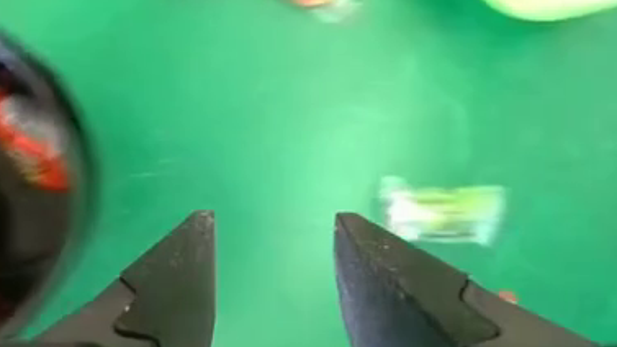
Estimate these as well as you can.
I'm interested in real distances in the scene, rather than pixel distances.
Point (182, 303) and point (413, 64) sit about 301 millimeters from each other.
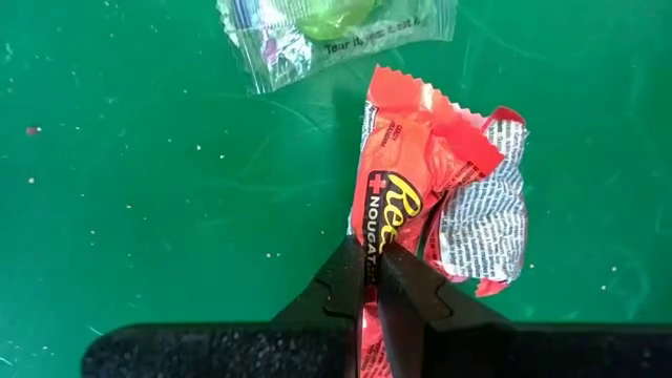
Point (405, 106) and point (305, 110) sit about 33 millimeters from each other.
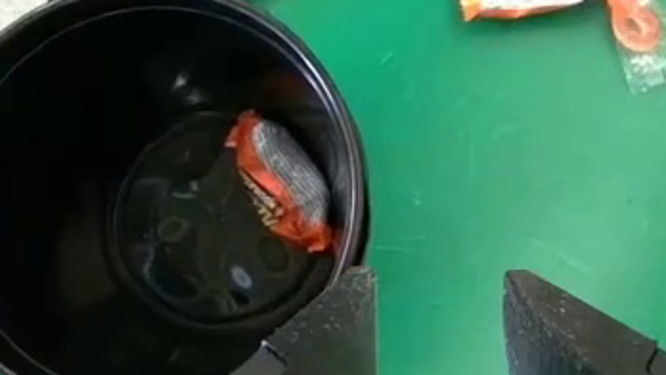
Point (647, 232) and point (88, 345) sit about 268 millimeters from each other.
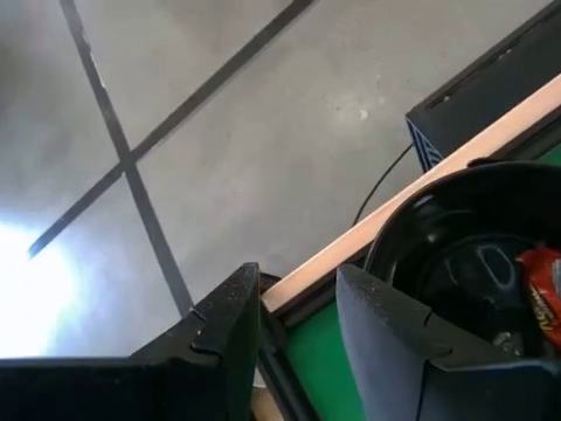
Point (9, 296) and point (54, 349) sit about 476 millimeters from each other.
